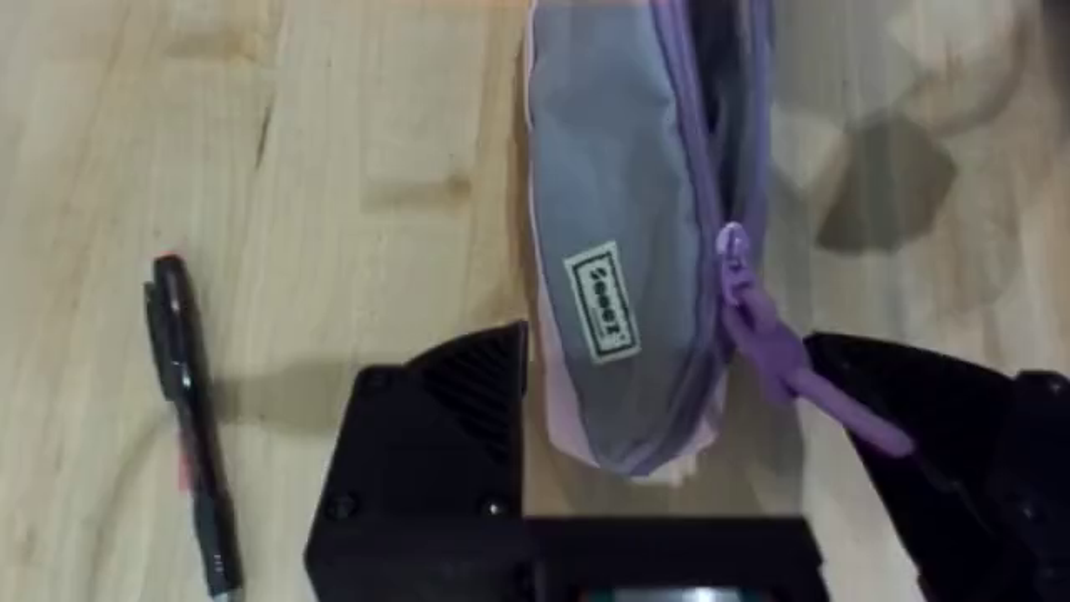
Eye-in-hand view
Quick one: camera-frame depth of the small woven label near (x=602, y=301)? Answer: 21.0 cm.
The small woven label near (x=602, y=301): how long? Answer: 3.9 cm.
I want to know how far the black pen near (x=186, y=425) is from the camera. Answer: 22.6 cm.
